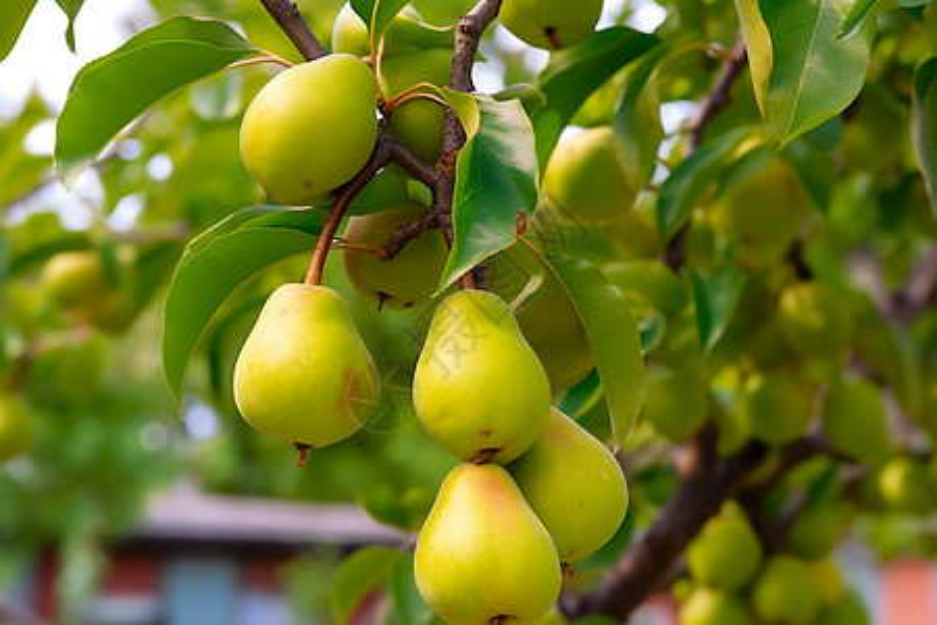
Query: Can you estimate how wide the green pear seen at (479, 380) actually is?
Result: 58 millimeters
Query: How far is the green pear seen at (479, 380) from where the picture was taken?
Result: 697 millimeters
